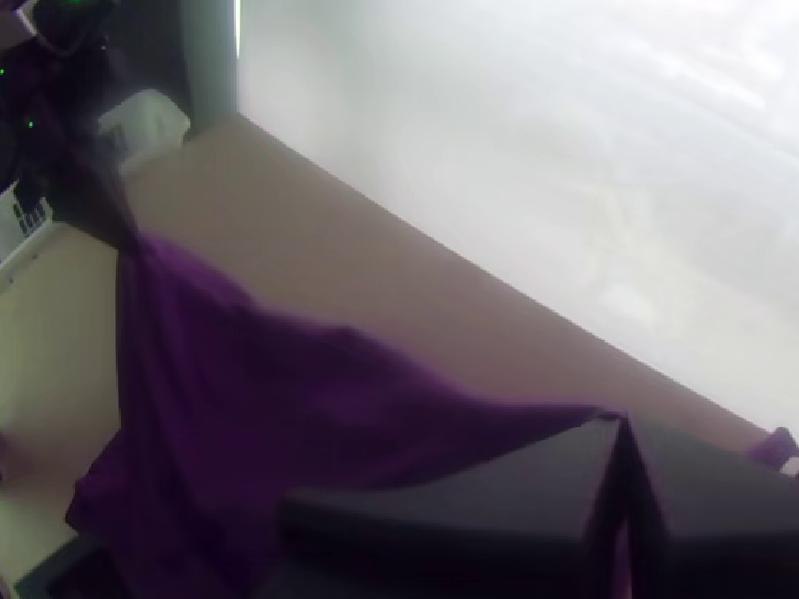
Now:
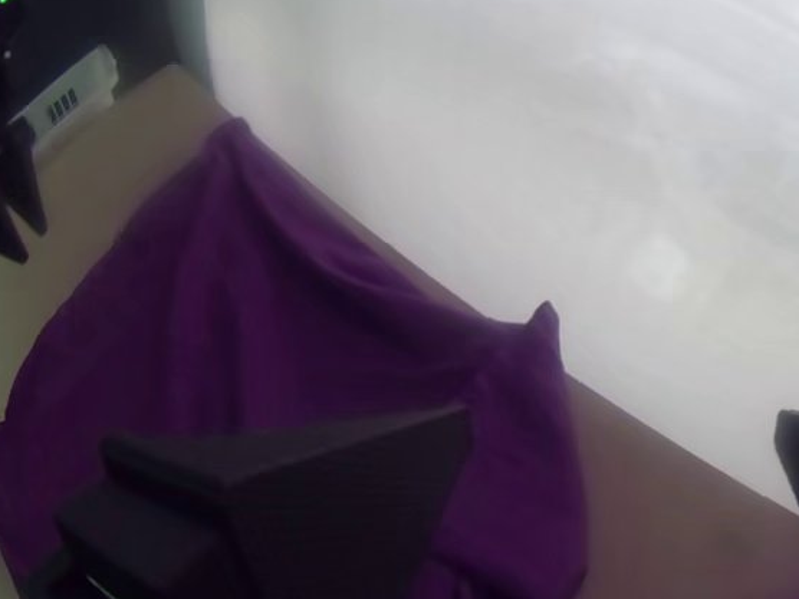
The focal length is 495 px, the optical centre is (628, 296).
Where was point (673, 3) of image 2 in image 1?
[636, 97]
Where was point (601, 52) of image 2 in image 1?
[589, 130]
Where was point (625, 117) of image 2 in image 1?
[606, 173]
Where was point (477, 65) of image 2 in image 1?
[500, 136]
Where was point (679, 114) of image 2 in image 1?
[641, 170]
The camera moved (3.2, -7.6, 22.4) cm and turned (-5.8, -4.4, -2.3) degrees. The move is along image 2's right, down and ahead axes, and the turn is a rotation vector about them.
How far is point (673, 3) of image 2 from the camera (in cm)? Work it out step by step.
Match in image 1: (636, 97)
Lens distortion: too large to triangulate
Depth ~ 37.0 cm
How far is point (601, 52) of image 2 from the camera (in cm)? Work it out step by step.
Match in image 1: (589, 130)
Lens distortion: too large to triangulate
Depth ~ 41.7 cm
